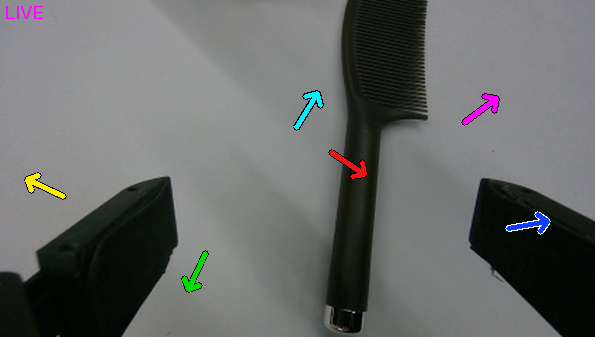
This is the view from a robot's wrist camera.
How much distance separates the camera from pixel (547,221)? 67 mm.
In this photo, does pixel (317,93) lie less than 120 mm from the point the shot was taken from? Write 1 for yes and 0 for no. 0
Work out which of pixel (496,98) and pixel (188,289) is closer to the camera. Pixel (188,289).
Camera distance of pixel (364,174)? 149 mm.
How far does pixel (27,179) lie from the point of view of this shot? 163 mm.
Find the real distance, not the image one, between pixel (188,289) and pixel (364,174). 104 mm.
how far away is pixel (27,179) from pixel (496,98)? 269 mm.
